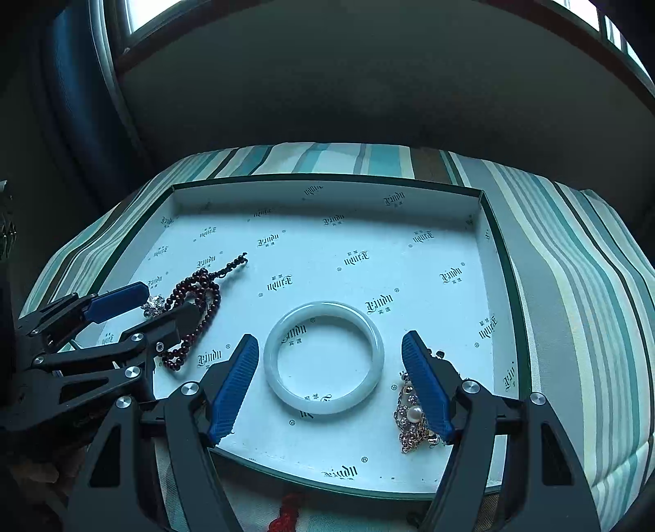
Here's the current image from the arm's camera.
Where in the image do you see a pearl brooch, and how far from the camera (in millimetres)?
x=412, y=415, 109 millimeters
